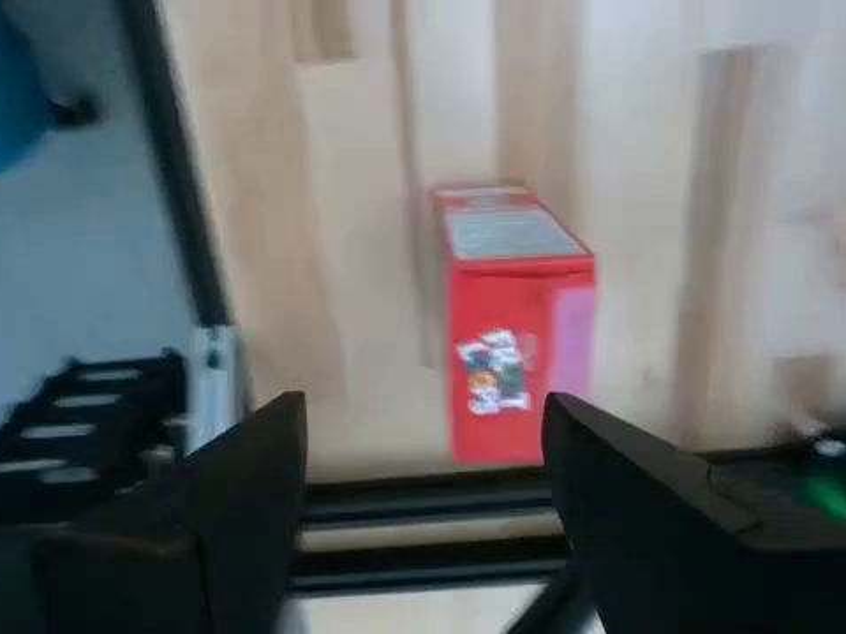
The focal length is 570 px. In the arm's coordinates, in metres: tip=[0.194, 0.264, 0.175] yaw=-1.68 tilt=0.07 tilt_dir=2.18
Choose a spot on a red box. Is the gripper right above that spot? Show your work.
Red box: at (513, 317)
Going straight down, the gripper lands at: (415, 209)
Gap right in the picture ≈ 0.028 m
Gap up in the picture ≈ -0.005 m
Picture right, in the arm's axes = (cos(yaw), sin(yaw)) = (cos(-1.68), sin(-1.68)) = (-0.109, -0.994)
Picture up, in the arm's axes = (-sin(yaw), cos(yaw)) = (0.994, -0.109)
Move = gap right · picture right + gap up · picture up = 0.028 · (-0.109, -0.994) + (-0.005) · (0.994, -0.109) = (-0.008, -0.027) m
New position = tip + move = (0.194, 0.264) + (-0.008, -0.027) = (0.186, 0.237) m
Length of the move = √((-0.008)² + (-0.027)²) = 0.028 m
Lined up (within 0.02 m)? 0.028 ≥ 0.02, so no
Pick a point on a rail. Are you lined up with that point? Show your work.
Rail: at (196, 259)
Going straight down, the gripper lands at: (415, 209)
Gap right in the picture ≈ -0.110 m
Gap up in the picture ≈ -0.025 m
Picture right, in the arm's axes = (cos(yaw), sin(yaw)) = (cos(-1.68), sin(-1.68)) = (-0.109, -0.994)
Picture up, in the arm's axes = (-sin(yaw), cos(yaw)) = (0.994, -0.109)
Move = gap right · picture right + gap up · picture up = -0.110 · (-0.109, -0.994) + (-0.025) · (0.994, -0.109) = (-0.013, 0.112) m
New position = tip + move = (0.194, 0.264) + (-0.013, 0.112) = (0.181, 0.376) m
Length of the move = √((-0.013)² + 0.112²) = 0.113 m
Lined up (within 0.02 m)? 0.113 ≥ 0.02, so no
